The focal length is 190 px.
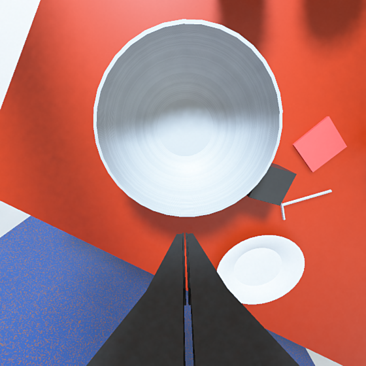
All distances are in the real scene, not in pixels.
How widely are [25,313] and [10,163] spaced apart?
1.138ft

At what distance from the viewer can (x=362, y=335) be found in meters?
0.455

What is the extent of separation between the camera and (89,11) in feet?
0.721

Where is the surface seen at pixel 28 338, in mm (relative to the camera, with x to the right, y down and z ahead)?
(-310, 311, 380)

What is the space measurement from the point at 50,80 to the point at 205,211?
25.6 cm

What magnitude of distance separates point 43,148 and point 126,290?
505mm

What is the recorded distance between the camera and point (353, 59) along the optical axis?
0.249m

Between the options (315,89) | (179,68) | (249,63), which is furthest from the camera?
(315,89)

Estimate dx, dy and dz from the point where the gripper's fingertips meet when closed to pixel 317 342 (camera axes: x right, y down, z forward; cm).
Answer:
(32.3, 35.6, 36.0)

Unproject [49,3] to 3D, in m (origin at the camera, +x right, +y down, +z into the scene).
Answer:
(-0.152, -0.204, 0.216)

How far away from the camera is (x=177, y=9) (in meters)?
0.223

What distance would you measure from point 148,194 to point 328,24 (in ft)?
1.011

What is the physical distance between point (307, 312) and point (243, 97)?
1.566 ft

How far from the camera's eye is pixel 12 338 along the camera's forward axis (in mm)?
367

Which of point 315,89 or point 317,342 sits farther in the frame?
point 317,342

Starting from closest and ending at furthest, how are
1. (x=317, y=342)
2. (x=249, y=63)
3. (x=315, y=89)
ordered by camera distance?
(x=249, y=63)
(x=315, y=89)
(x=317, y=342)

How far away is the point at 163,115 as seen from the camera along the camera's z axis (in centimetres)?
25.9

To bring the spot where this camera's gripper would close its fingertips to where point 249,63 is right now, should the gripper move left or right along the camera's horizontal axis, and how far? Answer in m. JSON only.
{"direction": "right", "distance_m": 0.066}

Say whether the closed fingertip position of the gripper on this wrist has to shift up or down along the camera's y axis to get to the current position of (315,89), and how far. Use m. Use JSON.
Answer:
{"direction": "up", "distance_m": 0.157}

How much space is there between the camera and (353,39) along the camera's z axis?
0.241m

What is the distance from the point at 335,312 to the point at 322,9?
0.562 meters

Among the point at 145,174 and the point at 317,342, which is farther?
the point at 317,342

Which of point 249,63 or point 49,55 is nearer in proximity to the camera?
point 249,63

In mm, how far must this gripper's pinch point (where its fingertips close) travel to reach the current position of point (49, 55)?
282

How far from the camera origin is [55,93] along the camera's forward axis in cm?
24.7

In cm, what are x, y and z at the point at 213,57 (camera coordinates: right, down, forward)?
(3.3, -13.6, 20.6)

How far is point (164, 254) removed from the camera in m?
0.345
